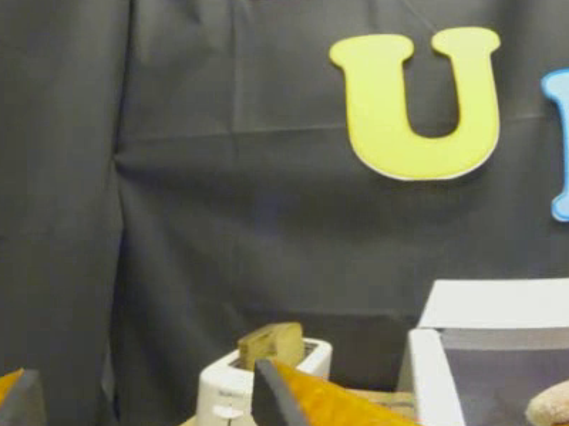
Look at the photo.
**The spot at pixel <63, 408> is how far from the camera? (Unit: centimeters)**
77.6cm

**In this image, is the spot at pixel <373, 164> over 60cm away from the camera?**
yes

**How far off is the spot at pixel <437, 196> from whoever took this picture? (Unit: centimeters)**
82.1cm

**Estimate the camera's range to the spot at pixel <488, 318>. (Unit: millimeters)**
499mm

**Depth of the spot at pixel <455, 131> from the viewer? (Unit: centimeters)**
81.7cm

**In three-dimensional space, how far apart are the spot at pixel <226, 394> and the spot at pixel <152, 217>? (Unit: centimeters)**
54.4cm

